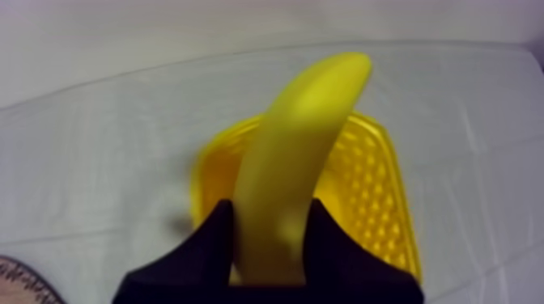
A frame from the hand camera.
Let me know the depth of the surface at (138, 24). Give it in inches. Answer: 12.3 inches
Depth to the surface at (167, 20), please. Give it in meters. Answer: 0.319 meters
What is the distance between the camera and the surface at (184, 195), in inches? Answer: 13.4 inches
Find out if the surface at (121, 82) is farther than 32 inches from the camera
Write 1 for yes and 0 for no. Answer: 0
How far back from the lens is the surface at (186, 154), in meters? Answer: 0.355 meters
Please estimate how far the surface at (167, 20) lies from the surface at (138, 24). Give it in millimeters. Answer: 34 millimeters
